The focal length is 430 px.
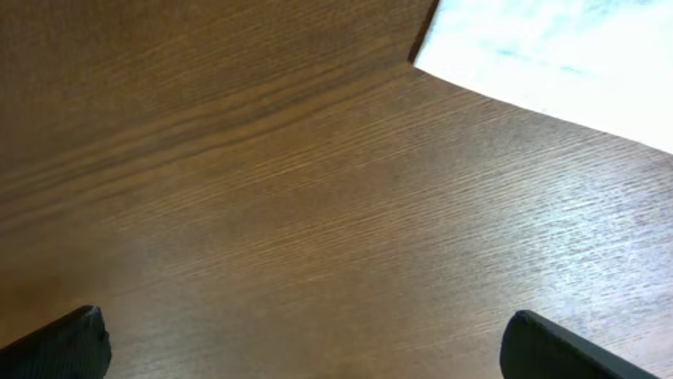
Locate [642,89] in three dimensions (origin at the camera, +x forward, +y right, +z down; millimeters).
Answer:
(248, 171, -56)

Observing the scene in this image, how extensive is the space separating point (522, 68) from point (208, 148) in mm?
190

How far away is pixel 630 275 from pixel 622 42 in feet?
0.487

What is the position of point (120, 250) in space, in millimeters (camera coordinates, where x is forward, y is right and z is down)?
(282, -149, 42)

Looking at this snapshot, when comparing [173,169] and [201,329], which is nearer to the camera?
[173,169]

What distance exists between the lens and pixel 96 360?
88mm

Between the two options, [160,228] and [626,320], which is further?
[626,320]

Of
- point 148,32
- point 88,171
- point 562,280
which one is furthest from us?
point 562,280

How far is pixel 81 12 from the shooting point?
23.2 cm

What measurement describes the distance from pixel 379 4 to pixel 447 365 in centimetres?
24.8

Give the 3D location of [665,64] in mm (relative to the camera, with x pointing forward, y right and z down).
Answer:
(243, 180, -69)

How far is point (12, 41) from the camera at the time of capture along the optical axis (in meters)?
0.236

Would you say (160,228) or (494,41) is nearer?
(494,41)

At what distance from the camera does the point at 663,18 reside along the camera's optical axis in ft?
0.774

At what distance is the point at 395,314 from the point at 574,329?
0.400 ft

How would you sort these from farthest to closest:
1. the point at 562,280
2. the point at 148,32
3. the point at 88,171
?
the point at 562,280 > the point at 88,171 > the point at 148,32

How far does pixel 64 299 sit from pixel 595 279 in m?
0.367

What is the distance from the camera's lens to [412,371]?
1.032 feet

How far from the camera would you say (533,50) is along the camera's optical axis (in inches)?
9.48

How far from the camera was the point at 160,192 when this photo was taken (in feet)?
0.881

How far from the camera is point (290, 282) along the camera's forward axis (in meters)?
0.291

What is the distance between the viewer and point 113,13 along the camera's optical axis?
0.233 meters

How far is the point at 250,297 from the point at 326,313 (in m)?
0.054
